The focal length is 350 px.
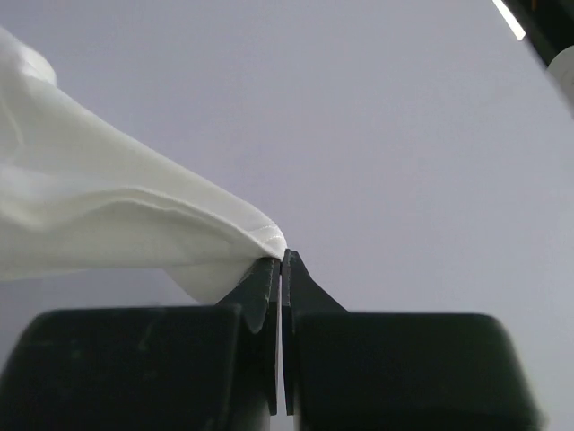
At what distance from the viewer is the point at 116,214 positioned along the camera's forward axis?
154 millimetres

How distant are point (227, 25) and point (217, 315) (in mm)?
263

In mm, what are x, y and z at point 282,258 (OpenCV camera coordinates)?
(-2, 16, 130)

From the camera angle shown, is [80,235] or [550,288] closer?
[80,235]

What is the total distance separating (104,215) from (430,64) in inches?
10.39

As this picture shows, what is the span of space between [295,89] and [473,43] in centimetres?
16.8

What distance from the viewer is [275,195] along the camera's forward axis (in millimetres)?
232

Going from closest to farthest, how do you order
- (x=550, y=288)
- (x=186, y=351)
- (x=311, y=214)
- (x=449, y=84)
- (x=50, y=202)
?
(x=186, y=351), (x=50, y=202), (x=311, y=214), (x=550, y=288), (x=449, y=84)

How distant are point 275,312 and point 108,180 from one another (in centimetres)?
11.3

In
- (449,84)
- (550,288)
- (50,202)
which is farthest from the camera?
(449,84)

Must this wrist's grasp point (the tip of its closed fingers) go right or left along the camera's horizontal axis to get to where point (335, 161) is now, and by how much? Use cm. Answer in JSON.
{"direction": "right", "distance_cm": 3.6}

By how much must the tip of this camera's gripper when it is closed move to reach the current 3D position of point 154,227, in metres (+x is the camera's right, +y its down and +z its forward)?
(-0.056, -0.013, 0.004)

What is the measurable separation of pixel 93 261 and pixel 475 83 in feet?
0.994

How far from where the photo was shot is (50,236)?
0.150 meters

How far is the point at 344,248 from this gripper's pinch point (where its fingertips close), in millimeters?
94

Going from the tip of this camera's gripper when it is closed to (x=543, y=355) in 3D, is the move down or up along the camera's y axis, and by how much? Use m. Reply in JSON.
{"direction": "down", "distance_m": 0.081}

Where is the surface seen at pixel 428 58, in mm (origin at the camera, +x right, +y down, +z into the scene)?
(113, -126, 282)

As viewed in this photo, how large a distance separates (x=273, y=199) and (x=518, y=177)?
0.642 ft

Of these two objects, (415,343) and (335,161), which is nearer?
(415,343)

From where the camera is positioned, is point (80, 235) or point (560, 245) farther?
point (560, 245)

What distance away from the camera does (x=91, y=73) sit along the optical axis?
8.80 inches

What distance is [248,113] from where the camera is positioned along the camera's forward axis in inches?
9.47

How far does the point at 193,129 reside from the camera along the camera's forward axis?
0.230m

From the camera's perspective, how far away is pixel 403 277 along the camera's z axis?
23.8 centimetres

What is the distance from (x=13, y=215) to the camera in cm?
14.3

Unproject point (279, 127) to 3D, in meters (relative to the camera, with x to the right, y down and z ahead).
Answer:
(-0.006, -0.061, 0.243)

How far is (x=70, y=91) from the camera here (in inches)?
8.60
